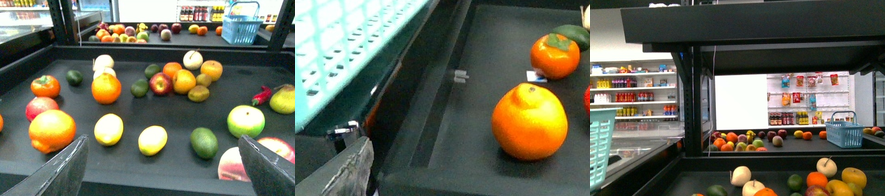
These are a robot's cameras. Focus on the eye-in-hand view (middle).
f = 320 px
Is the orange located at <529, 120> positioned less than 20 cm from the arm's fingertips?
No
